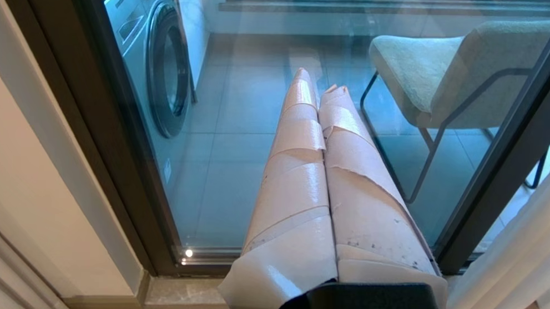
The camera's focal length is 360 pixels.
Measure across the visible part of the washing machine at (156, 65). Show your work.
Physical span ≈ 11.9 cm
Edges: (128, 75), (187, 56)
Span in pixels = √((187 − 128)² + (75 − 56)²) = 62 px
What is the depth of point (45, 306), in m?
0.99
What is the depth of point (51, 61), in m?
0.58
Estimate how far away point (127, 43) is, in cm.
63.3
